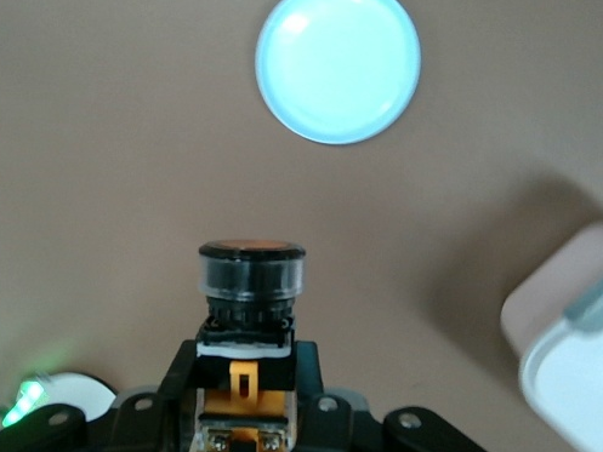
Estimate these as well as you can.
How much deeper does pixel [52, 349] sit in the image than pixel [565, 34]? (in inches) A rough figure will do. Reply in plain English. Answer: Close to 6 inches.
what depth is pixel [43, 126] at
(in inches) A rough figure will do. Reply in plain English. Answer: Somewhere near 23 inches.
Where along the depth axis is pixel [496, 158], counting from the camera? (in inches) A rough figure will do. Reply in plain English. Answer: About 23 inches.
Report the depth value at pixel [62, 181]. (in inches) A rough figure will do. Reply in plain English. Answer: Roughly 24 inches from the viewpoint.
Please tell me the depth of pixel [491, 141] as seen from the camera. (in inches) A rough figure will do. Reply in plain English. Answer: Looks like 23 inches.
